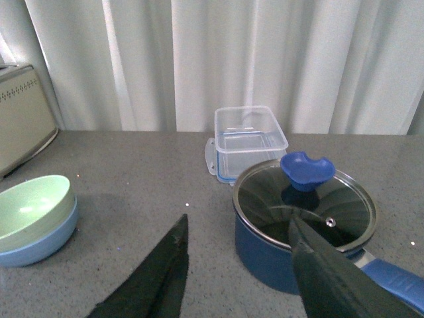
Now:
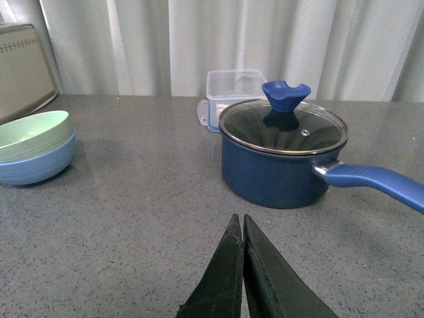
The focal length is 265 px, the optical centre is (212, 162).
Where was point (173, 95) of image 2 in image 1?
[178, 129]
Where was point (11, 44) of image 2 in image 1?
[12, 90]
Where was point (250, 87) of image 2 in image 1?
[259, 121]
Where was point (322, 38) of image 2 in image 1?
[335, 74]
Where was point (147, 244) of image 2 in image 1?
out of view
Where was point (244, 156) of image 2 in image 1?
[262, 246]
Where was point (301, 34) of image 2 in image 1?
[313, 69]
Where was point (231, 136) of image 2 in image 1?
[248, 223]
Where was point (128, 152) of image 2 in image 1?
[134, 213]
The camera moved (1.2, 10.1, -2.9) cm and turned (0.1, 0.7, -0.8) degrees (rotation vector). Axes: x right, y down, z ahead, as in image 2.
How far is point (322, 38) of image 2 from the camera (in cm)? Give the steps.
In image 1: (335, 74)
Lens distortion: small
With the camera's turn undone = (335, 74) rotated by (-0.1, -0.7, 0.8) degrees = (332, 77)
Shift in y = 77 - 38 = 39 px
Pixels from centre = 77 - 162 = -85 px
Depth = (focal length · move down - pixels from centre · move ahead) / shift = (265 · 10.1 - (-85) · (-2.9)) / 39 = (2676.5 - 246.5) / 39 = 2430 / 39 = 62.3 cm
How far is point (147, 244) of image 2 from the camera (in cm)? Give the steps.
In image 1: out of view, so can't triangulate
Estimated depth ≈ 29.3 cm
